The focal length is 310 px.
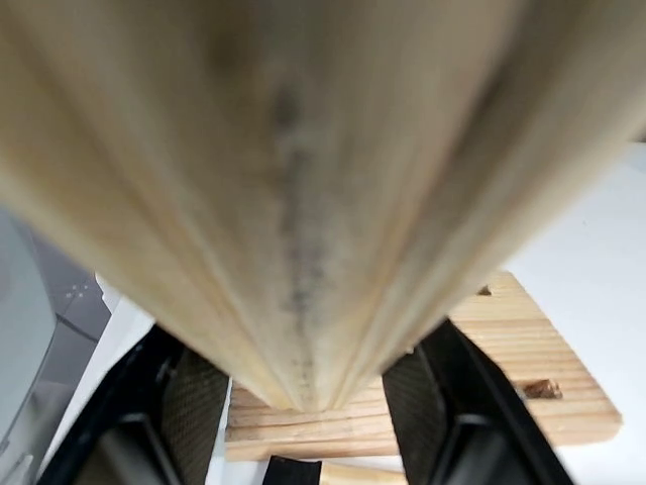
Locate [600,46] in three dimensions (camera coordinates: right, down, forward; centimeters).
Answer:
(3.7, -2.8, 3.9)

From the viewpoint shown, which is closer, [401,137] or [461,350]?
[401,137]

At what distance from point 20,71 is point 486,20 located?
0.201 ft

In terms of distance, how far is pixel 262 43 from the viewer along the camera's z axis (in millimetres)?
38

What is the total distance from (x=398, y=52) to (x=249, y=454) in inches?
5.97

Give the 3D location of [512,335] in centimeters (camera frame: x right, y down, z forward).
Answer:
(12.1, 4.7, 19.2)

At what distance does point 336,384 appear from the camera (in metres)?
0.073

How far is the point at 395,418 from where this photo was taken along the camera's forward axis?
7.8 centimetres

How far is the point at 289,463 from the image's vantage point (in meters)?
0.148

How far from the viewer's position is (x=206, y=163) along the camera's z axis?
0.044m

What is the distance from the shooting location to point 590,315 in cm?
27.1

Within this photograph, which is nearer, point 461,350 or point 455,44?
point 455,44

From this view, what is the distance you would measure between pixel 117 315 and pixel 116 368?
0.217 metres

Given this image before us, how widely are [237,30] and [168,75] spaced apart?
0.035ft

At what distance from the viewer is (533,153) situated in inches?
1.82

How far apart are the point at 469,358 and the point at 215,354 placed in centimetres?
5.4

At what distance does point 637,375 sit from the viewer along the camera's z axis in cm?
22.9

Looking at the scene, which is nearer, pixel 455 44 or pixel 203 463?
pixel 455 44

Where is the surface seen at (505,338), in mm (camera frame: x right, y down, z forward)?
(116, 49, 189)

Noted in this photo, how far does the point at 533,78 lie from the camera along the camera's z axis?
41 millimetres

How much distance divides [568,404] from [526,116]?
0.187m
